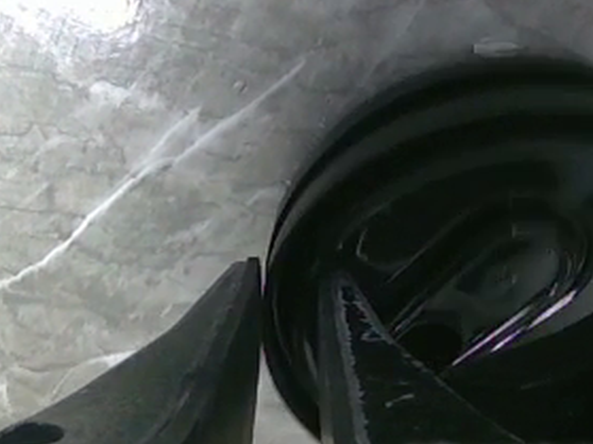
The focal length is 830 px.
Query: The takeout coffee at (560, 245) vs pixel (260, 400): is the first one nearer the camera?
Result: Yes
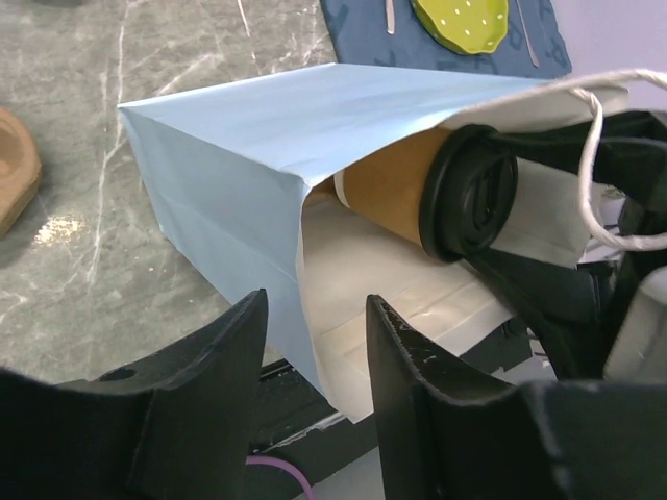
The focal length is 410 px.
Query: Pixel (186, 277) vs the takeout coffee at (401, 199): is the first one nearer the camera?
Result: No
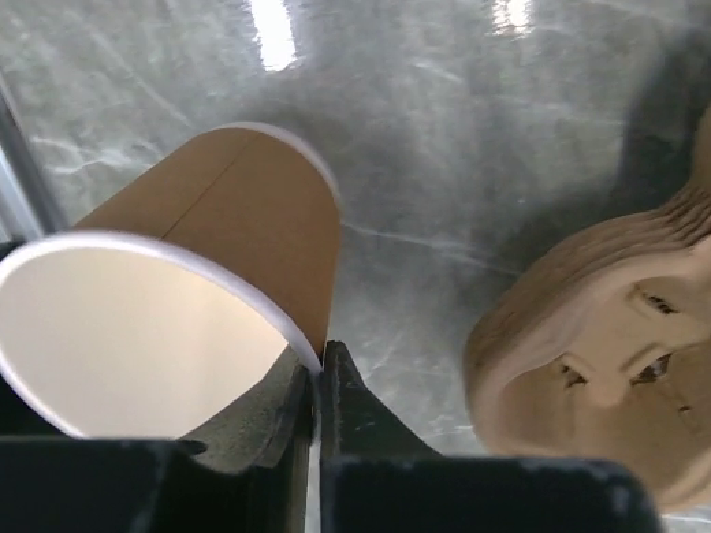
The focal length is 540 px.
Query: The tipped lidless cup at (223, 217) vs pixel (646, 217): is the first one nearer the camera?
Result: Yes
